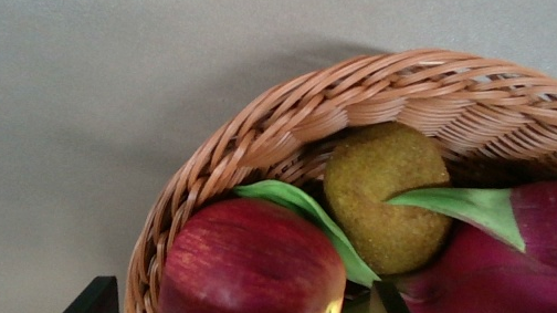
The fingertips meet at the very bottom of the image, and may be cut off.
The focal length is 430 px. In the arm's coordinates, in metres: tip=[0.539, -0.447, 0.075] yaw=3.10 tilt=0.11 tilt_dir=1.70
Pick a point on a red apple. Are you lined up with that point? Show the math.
Red apple: pixel (245, 293)
Going straight down, the gripper lands at: (245, 305)
Gap right in the picture ~ 0.001 m
Gap up in the picture ~ 0.015 m
Picture right, in the arm's axes = (cos(yaw), sin(yaw)) = (cos(3.10), sin(3.10)) = (-0.999, 0.042)
Picture up, in the arm's axes = (-sin(yaw), cos(yaw)) = (-0.042, -0.999)
Move = gap right * picture right + gap up * picture up = 0.001 * (-0.999, 0.042) + 0.015 * (-0.042, -0.999) = (-0.002, -0.015) m
Goal = tip + move = (0.539, -0.447) + (-0.002, -0.015) = (0.537, -0.462) m
Length of the move = sqrt((-0.002)**2 + (-0.015)**2) = 0.015 m
Lined up (within 0.02 m)? 0.015 < 0.02, so yes
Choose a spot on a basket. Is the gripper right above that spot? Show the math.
Basket: pixel (279, 112)
Going straight down, the gripper lands at: (245, 305)
Gap right in the picture ~ 0.015 m
Gap up in the picture ~ 0.072 m
Picture right, in the arm's axes = (cos(yaw), sin(yaw)) = (cos(3.10), sin(3.10)) = (-0.999, 0.042)
Picture up, in the arm's axes = (-sin(yaw), cos(yaw)) = (-0.042, -0.999)
Move = gap right * picture right + gap up * picture up = 0.015 * (-0.999, 0.042) + 0.072 * (-0.042, -0.999) = (-0.018, -0.071) m
Goal = tip + move = (0.539, -0.447) + (-0.018, -0.071) = (0.521, -0.518) m
Length of the move = sqrt((-0.018)**2 + (-0.071)**2) = 0.073 m
Lined up (within 0.02 m)? 0.073 >= 0.02, so no
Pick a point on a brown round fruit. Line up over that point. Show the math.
Brown round fruit: pixel (387, 195)
Going straight down, the gripper lands at: (245, 305)
Gap right in the picture ~ 0.059 m
Gap up in the picture ~ 0.036 m
Picture right, in the arm's axes = (cos(yaw), sin(yaw)) = (cos(3.10), sin(3.10)) = (-0.999, 0.042)
Picture up, in the arm's axes = (-sin(yaw), cos(yaw)) = (-0.042, -0.999)
Move = gap right * picture right + gap up * picture up = 0.059 * (-0.999, 0.042) + 0.036 * (-0.042, -0.999) = (-0.060, -0.033) m
Goal = tip + move = (0.539, -0.447) + (-0.060, -0.033) = (0.479, -0.480) m
Length of the move = sqrt((-0.060)**2 + (-0.033)**2) = 0.068 m
Lined up before moving (within 0.02 m)? 0.068 >= 0.02, so no
